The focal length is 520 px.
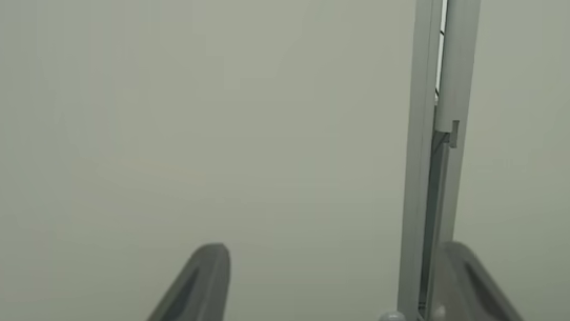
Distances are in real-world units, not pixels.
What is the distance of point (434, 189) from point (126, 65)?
40.2cm

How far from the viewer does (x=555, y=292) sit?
684 millimetres

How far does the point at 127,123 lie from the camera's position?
63.2 centimetres

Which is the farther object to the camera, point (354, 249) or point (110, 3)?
point (354, 249)

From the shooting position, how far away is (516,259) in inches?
26.57

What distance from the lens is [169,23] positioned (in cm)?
60.6

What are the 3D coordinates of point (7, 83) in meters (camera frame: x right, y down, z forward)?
(-0.309, -0.084, 0.623)

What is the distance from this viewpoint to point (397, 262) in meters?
0.673

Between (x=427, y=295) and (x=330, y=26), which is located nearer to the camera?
(x=330, y=26)

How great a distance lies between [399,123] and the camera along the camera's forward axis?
628mm

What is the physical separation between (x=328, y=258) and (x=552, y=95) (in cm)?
34.9

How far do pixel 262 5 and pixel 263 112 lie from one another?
0.117 metres

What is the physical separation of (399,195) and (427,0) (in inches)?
9.15

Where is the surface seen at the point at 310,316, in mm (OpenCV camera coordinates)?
(35, 213, 691)

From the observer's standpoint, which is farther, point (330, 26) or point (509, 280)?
point (509, 280)

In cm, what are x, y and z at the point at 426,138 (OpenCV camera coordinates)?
(17.6, -2.8, 63.5)

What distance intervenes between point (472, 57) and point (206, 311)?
601mm

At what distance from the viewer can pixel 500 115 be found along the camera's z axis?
63.0cm

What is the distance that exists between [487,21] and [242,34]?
285mm

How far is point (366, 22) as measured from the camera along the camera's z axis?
0.601 meters

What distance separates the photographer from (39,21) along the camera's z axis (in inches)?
23.90
